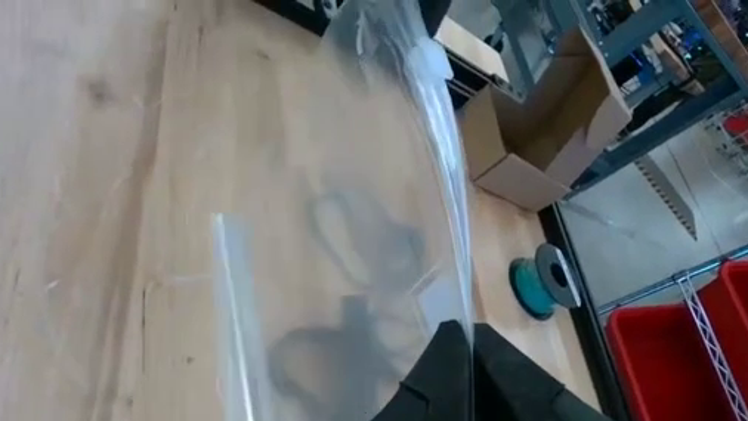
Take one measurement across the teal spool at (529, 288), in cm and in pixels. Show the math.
Real size ~ 6.5 cm
Edges: (514, 259), (546, 318)
Size in the image = sqrt((546 - 514)**2 + (318 - 259)**2) = 67 px
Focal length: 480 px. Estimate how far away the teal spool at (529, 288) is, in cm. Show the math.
Depth = focal length * real size / size in the image = 480 * 6.5 / 67 = 46.6 cm
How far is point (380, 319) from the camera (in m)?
0.333
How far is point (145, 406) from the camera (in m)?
0.217
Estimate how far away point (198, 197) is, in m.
0.282
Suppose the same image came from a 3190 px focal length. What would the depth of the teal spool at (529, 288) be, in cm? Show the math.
Depth = focal length * real size / size in the image = 3190 * 6.5 / 67 = 309.5 cm
